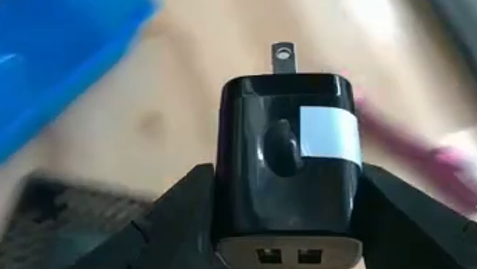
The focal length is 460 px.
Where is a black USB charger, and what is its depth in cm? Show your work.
Location: (289, 173)
Opposite edges: (217, 157), (359, 157)
Apparent size = 359 - 217 = 142 px
Real size ~ 3.0 cm
Depth = focal length * real size / apparent size = 460 * 3.0 / 142 = 9.7 cm
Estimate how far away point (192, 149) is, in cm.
31.9
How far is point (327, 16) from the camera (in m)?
0.40
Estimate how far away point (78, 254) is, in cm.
27.0
